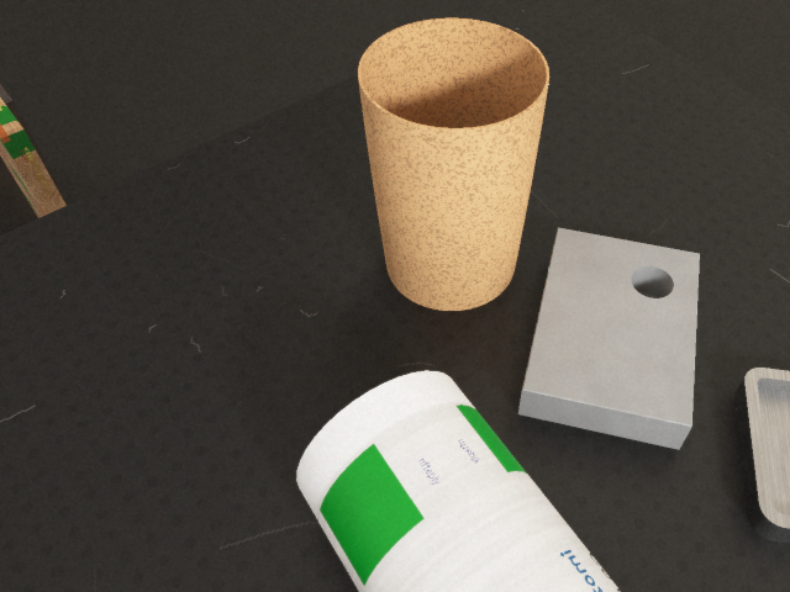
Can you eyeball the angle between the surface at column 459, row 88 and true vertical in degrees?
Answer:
2°.
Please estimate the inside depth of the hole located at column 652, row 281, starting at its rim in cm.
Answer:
2 centimeters.
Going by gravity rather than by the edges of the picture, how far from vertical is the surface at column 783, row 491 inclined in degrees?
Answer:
90°.
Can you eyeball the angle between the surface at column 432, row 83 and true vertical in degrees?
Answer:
2°.
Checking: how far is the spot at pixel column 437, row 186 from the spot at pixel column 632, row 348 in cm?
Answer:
11 centimeters.
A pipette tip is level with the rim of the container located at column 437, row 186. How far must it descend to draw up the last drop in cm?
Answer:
11 centimeters.
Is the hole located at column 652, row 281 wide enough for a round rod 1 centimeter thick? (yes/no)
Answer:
Yes.
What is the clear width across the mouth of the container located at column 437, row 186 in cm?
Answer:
7 centimeters.
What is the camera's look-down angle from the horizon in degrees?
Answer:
51°.
